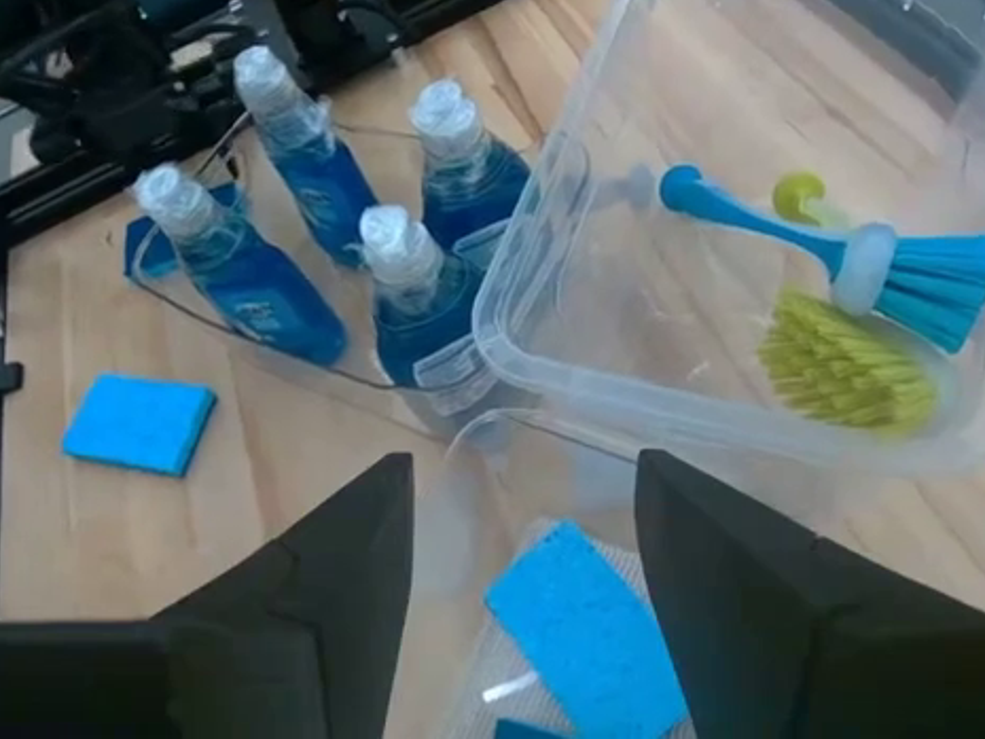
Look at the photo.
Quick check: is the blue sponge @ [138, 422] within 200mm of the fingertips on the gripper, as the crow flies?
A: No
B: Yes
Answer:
A: No
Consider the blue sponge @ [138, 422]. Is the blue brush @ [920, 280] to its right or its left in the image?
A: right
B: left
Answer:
A: right
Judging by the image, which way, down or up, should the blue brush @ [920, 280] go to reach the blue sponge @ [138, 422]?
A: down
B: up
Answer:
A: down
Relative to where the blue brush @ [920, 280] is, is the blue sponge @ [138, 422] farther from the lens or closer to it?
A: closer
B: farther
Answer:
B: farther
